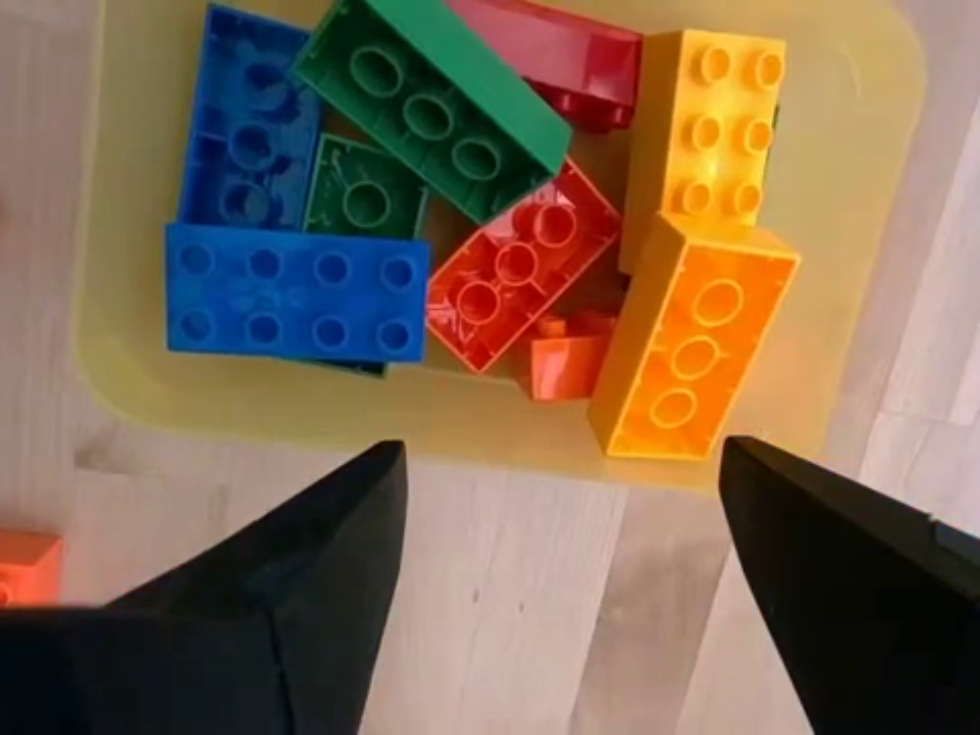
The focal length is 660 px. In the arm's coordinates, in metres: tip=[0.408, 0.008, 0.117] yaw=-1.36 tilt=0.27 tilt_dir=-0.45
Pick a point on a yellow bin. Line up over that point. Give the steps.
Yellow bin: pixel (358, 411)
Where the gripper would land: (470, 372)
Error right in the picture ≈ -0.037 m
Error up in the picture ≈ -0.012 m
Picture right, in the arm's axes = (cos(yaw), sin(yaw)) = (cos(-1.36), sin(-1.36)) = (0.209, -0.978)
Picture up, in the arm's axes = (-sin(yaw), cos(yaw)) = (0.978, 0.209)
Move = error right · picture right + error up · picture up = -0.037 · (0.209, -0.978) + (-0.012) · (0.978, 0.209) = (-0.019, 0.034) m
New position = tip + move = (0.408, 0.008) + (-0.019, 0.034) = (0.389, 0.042) m
Length of the move = √((-0.019)² + 0.034²) = 0.039 m
Lined up before the move (within 0.02 m)? 0.039 ≥ 0.02, so no
